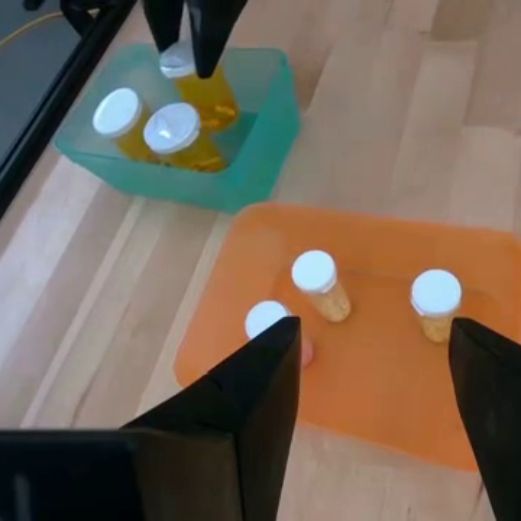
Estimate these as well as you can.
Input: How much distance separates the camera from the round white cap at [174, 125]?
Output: About 36.7 centimeters.
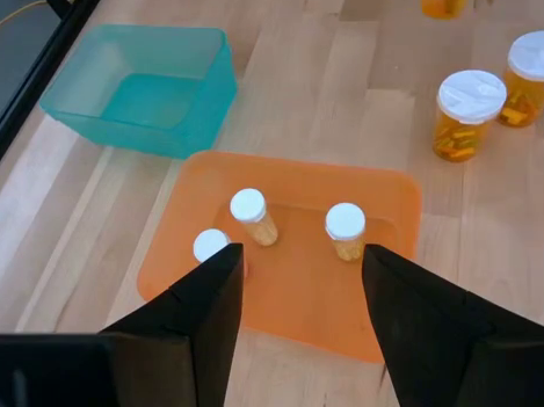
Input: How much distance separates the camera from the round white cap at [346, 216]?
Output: About 25.9 centimeters.
